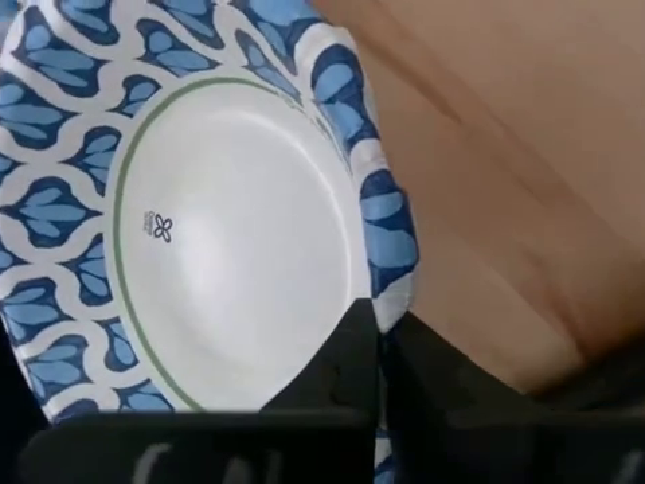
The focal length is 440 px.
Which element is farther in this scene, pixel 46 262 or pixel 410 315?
pixel 46 262

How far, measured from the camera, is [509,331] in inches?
8.64

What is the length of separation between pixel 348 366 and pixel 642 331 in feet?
0.636

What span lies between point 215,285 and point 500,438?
5.47 inches

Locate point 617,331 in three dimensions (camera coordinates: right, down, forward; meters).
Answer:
(0.140, 0.042, 0.199)

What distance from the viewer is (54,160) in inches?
6.46

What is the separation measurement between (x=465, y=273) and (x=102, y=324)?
0.550 feet

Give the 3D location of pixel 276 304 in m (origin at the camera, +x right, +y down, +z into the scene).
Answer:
(-0.016, 0.022, 0.155)

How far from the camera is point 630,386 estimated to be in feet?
0.632

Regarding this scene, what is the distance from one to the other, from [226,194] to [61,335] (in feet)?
0.272

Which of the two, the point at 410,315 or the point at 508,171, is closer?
the point at 410,315

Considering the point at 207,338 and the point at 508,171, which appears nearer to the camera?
the point at 207,338

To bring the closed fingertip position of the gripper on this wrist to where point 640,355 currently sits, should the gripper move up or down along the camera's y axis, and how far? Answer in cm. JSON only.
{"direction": "down", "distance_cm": 3.4}

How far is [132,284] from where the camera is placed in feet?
0.585

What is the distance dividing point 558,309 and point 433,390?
17.6 cm

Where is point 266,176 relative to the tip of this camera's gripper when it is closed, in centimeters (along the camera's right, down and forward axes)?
(-3.4, -4.0, 4.2)

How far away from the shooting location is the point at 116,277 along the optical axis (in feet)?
0.583

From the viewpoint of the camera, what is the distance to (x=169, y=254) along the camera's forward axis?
0.578 feet

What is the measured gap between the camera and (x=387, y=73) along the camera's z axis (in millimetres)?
209

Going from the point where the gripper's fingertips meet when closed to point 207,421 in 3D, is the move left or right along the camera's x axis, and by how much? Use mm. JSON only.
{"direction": "left", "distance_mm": 24}

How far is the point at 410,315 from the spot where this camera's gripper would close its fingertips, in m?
0.021

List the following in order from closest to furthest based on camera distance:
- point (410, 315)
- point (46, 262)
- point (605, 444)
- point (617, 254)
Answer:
1. point (605, 444)
2. point (410, 315)
3. point (46, 262)
4. point (617, 254)

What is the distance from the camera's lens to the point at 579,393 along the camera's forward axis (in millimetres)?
204

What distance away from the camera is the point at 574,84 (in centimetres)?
17.9

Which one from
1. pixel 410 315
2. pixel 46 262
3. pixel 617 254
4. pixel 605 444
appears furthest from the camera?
pixel 617 254

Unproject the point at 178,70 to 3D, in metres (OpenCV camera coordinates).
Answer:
(-0.050, -0.060, 0.152)

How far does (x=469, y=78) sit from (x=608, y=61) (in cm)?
5.5
